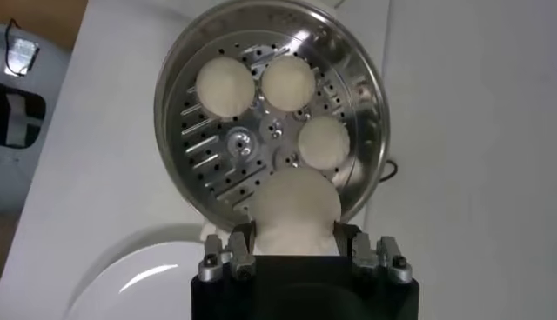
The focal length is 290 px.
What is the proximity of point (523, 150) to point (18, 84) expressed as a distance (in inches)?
57.97

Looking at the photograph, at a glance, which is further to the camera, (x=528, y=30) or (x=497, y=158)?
(x=528, y=30)

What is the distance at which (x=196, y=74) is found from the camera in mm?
380

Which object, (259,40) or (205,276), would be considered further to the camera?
(259,40)

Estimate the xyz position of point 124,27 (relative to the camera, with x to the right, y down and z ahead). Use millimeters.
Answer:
(-281, -239, 503)

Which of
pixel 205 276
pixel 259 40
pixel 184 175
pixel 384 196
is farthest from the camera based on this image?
pixel 384 196

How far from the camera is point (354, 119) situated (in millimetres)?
441

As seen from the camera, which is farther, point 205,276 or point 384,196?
point 384,196

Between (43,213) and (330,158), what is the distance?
17.41 inches

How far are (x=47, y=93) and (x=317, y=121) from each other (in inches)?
37.23

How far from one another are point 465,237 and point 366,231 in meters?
0.267

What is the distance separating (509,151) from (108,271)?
0.935m

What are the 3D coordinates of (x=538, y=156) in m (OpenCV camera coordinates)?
(0.699, -0.014, 0.769)

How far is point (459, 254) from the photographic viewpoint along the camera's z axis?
65.9 centimetres

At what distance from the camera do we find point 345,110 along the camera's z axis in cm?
44.6

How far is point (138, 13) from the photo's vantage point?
20.26 inches

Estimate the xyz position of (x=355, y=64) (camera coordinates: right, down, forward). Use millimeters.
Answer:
(104, -136, 402)

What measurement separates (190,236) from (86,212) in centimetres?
16.6

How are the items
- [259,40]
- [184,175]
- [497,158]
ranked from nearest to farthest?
[184,175] < [259,40] < [497,158]

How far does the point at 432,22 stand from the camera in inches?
28.60

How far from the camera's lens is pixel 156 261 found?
459mm

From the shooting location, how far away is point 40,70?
89.7 centimetres

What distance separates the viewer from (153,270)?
46.1 centimetres
